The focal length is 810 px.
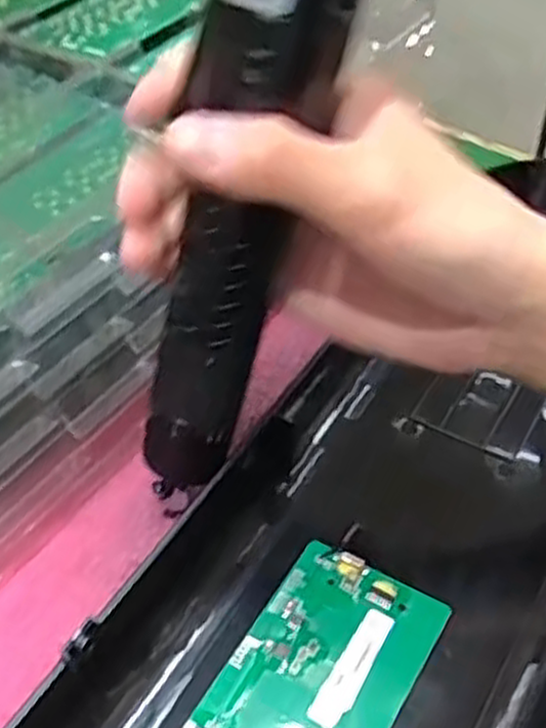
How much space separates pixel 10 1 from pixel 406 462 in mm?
316

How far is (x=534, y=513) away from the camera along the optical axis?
0.39 meters

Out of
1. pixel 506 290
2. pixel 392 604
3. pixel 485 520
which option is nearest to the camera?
pixel 506 290

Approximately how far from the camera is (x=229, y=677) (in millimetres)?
273

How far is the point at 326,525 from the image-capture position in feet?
1.32

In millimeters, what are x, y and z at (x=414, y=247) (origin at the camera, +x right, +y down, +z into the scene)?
(40, -31, 239)

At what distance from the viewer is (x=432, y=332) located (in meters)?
0.27

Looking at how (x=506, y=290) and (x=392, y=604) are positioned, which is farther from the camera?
(x=392, y=604)

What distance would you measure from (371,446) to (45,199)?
186 millimetres

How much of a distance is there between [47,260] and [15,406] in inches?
2.28

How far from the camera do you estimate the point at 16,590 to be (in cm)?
30.0

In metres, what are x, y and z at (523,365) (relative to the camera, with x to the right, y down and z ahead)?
(0.082, 0.002, 0.273)

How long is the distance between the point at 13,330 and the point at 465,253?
0.15 metres

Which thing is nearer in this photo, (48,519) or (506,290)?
(506,290)

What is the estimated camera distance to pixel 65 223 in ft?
1.09

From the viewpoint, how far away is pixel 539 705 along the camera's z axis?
0.890ft

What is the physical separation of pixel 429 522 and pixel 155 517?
0.474 feet

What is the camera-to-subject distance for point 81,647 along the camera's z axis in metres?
0.23

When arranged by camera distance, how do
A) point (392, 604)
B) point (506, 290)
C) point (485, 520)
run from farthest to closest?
1. point (485, 520)
2. point (392, 604)
3. point (506, 290)

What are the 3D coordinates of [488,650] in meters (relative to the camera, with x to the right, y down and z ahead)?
(0.106, 0.141, 0.384)

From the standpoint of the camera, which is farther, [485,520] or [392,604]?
[485,520]

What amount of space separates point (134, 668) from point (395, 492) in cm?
17.2

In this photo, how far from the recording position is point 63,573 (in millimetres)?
307
